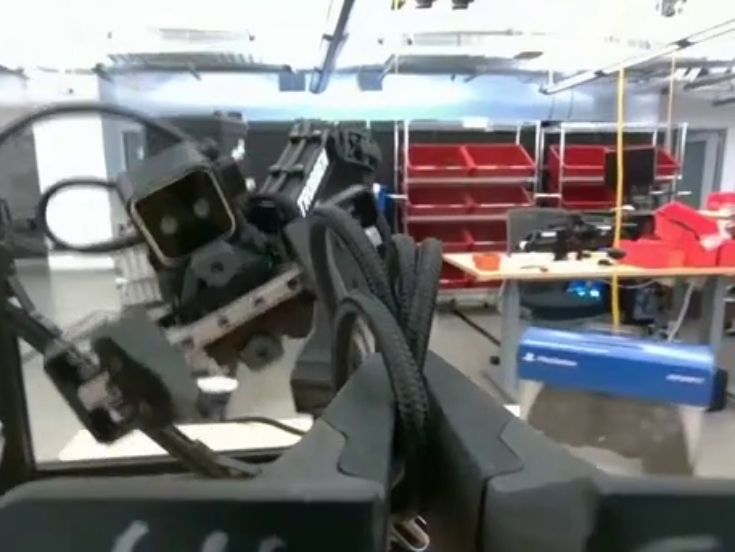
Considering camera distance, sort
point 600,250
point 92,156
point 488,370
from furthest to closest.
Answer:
point 92,156 > point 488,370 > point 600,250

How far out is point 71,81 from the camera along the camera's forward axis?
14.260 feet

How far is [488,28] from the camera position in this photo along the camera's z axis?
13.993 feet

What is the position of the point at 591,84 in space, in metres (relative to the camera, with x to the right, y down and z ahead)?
(2.012, -1.727, 4.811)

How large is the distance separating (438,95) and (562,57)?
43.64 inches

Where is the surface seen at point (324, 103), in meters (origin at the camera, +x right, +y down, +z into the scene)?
(-0.395, -1.536, 4.660)

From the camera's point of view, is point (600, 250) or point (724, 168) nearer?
point (600, 250)

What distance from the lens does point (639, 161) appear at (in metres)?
3.656

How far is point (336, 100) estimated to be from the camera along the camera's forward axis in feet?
15.296

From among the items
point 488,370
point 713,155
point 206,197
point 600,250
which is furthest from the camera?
point 713,155

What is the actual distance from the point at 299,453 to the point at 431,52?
4.909 m

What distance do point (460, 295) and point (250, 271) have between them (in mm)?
4314

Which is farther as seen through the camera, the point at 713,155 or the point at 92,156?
the point at 713,155

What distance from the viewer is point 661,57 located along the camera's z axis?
4489 mm

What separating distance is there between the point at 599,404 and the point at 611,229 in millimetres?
2402

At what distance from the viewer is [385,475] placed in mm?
61

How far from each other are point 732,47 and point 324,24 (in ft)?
11.424

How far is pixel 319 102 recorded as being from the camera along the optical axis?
466.2 cm

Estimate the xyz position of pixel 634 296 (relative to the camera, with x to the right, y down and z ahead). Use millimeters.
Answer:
(1802, 144, 3605)

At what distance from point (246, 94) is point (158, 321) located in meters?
4.772

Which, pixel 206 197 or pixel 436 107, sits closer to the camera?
pixel 206 197

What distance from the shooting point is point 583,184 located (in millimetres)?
4206

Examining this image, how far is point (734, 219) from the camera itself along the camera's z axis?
2.598 m
